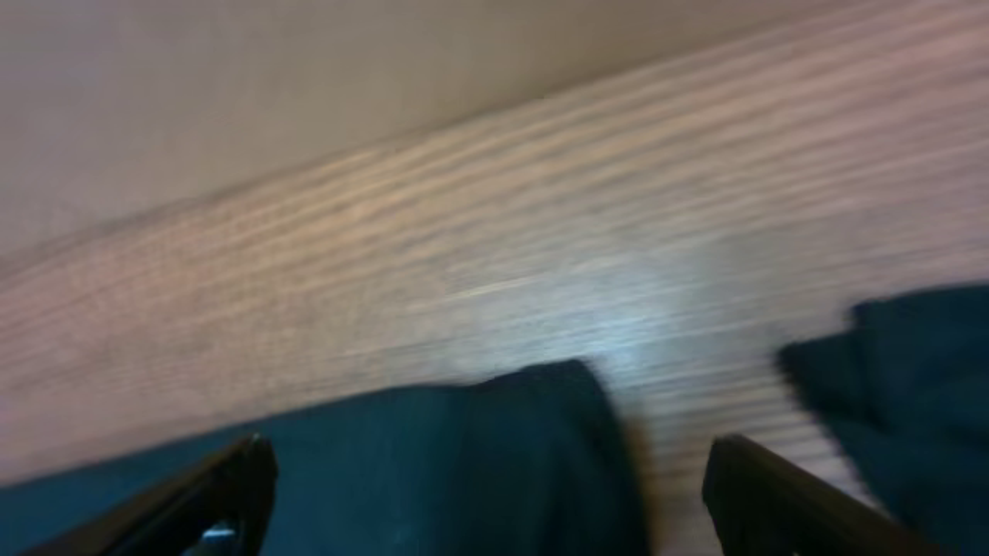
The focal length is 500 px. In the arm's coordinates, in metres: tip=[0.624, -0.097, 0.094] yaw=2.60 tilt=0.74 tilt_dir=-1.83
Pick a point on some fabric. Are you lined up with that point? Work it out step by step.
Fabric: pixel (890, 379)
Going straight down, the gripper lands at: (555, 441)
Error right in the picture ≈ 0.105 m
Error up in the picture ≈ 0.019 m
Picture right, in the arm's axes = (cos(yaw), sin(yaw)) = (cos(2.60), sin(2.60)) = (-0.857, 0.516)
Picture up, in the arm's axes = (-sin(yaw), cos(yaw)) = (-0.516, -0.857)
Move = error right × picture right + error up × picture up = 0.105 × (-0.857, 0.516) + 0.019 × (-0.516, -0.857) = (-0.100, 0.038) m
New position = tip + move = (0.624, -0.097) + (-0.100, 0.038) = (0.524, -0.059) m
Distance to move = √((-0.100)² + 0.038²) = 0.107 m
Lined up (within 0.02 m)? 0.107 ≥ 0.02, so no
